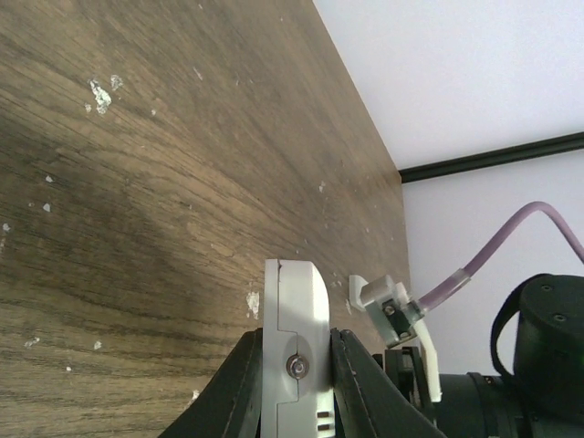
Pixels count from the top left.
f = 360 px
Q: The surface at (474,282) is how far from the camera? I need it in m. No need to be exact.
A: Roughly 0.80 m.
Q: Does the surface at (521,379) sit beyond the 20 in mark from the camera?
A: nope
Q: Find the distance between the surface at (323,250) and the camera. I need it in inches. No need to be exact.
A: About 15 in from the camera.
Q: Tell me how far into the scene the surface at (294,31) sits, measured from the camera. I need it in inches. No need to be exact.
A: It's about 17 in away.
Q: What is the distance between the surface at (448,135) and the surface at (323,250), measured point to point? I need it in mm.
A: I'd say 597 mm.
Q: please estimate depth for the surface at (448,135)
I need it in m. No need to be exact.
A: Approximately 0.83 m.
